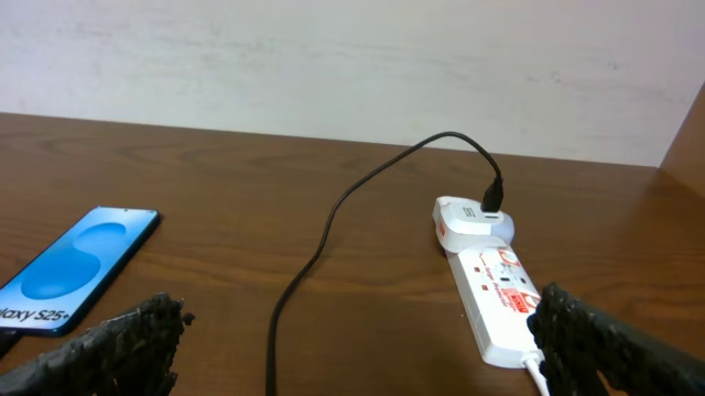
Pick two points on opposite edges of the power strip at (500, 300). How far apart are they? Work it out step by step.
Physical size ≈ 16.3 cm
Endpoints: (463, 198), (525, 366)
Size in pixels = √((525 − 463)² + (366 − 198)²) = 179 px
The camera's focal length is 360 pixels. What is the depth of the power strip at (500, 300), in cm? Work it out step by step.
Distance = focal length × physical size / size in pixels = 360 × 16.3 / 179 = 32.8 cm
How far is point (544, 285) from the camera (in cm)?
34.6
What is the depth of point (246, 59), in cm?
55.3
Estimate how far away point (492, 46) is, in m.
0.542
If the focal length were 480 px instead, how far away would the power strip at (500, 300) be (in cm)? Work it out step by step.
Distance = focal length × physical size / size in pixels = 480 × 16.3 / 179 = 43.7 cm
